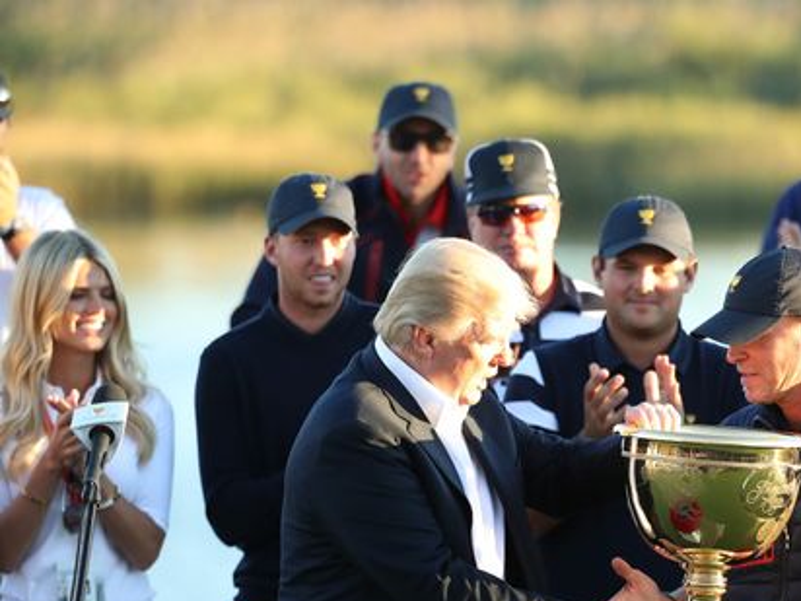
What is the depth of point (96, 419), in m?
10.227
